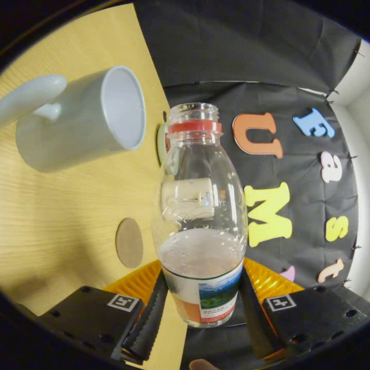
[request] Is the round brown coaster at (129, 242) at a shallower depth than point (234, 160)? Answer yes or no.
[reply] yes
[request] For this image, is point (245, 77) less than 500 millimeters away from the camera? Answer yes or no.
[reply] no
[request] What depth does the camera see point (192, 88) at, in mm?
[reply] 912
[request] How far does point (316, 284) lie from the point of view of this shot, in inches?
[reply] 27.6
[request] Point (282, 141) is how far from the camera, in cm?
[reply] 86.2
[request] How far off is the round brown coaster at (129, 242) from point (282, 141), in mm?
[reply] 996
